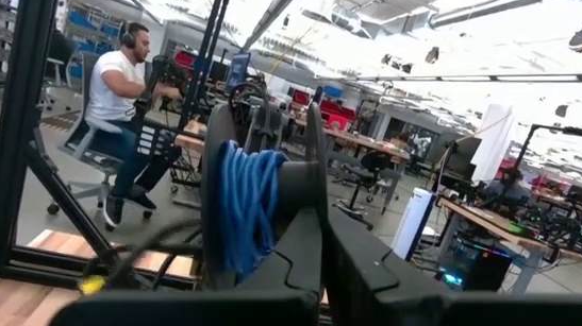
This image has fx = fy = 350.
Looking from the camera, how much further away is the spot at pixel (x=148, y=163) than the spot at pixel (x=18, y=73)? Measure in centimeters. 167.2 cm
At what distance from the camera does the spot at pixel (x=126, y=228) appear? Measure in centimeters. 233.4 cm
Would you say the spot at pixel (x=0, y=323) lies more than 96 cm from where the camera is? nope
Is the spot at pixel (x=67, y=272) farther from the camera than the spot at pixel (x=135, y=296)? yep
How far off is the spot at pixel (x=459, y=254) from whoever took this picture? Measure in centimeters. 312.1 cm
